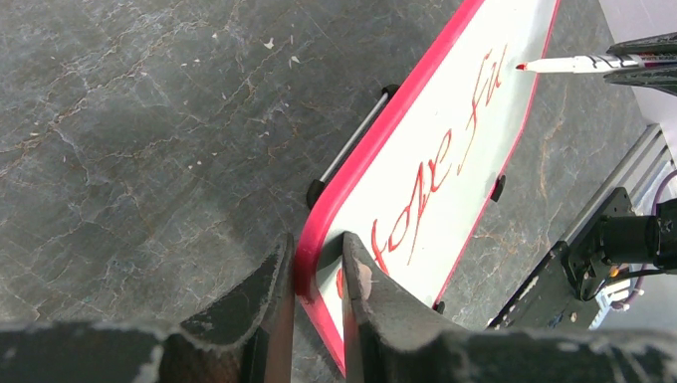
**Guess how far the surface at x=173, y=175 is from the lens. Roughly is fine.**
roughly 30 cm

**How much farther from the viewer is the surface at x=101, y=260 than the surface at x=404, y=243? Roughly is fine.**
roughly 5 cm

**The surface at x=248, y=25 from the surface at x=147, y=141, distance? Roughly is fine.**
roughly 13 cm

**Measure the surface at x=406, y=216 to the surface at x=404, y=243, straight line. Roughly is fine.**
roughly 2 cm

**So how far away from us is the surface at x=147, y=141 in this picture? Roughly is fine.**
roughly 29 cm

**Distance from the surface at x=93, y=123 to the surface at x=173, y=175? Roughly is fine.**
roughly 6 cm

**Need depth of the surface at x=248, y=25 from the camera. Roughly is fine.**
roughly 34 cm

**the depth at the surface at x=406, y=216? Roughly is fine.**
roughly 20 cm

